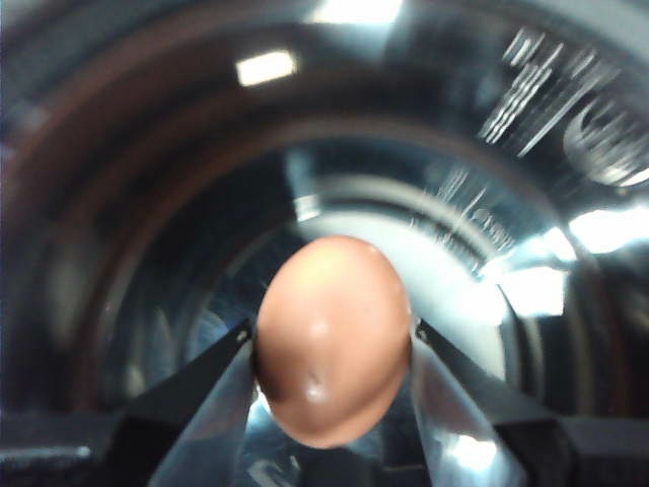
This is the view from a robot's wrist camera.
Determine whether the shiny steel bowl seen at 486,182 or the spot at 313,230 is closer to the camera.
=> Closer: the shiny steel bowl seen at 486,182
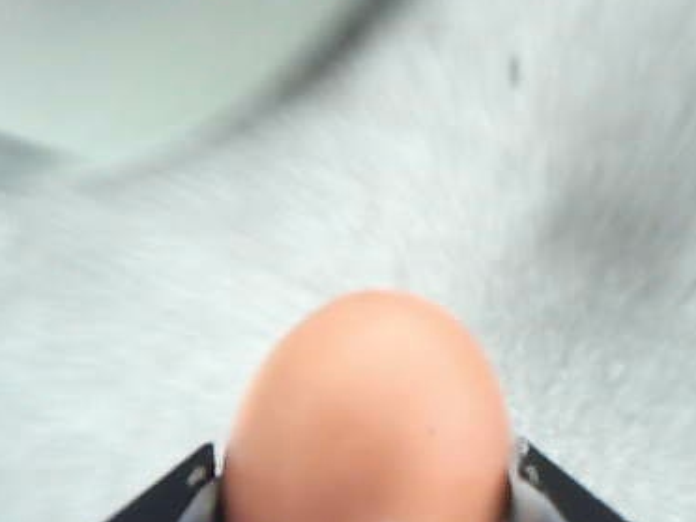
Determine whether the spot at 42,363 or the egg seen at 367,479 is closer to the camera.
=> Closer: the egg seen at 367,479
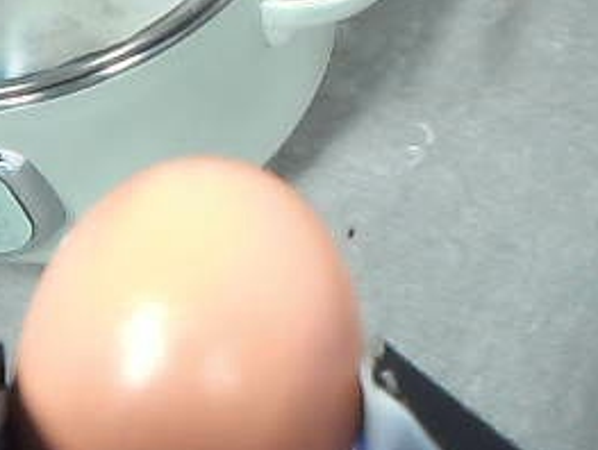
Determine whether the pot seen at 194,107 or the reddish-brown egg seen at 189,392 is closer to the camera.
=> Closer: the reddish-brown egg
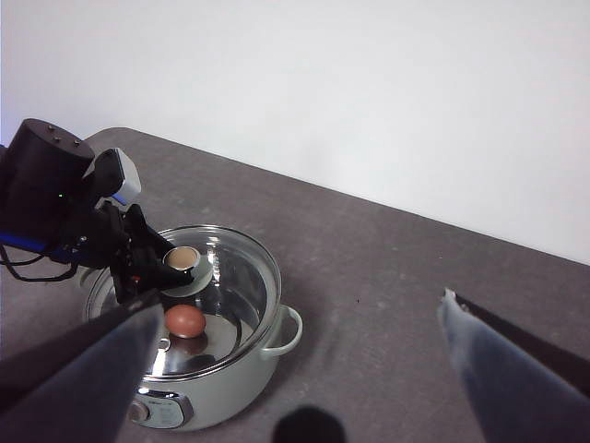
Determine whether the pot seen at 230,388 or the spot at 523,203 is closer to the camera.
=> Closer: the pot seen at 230,388
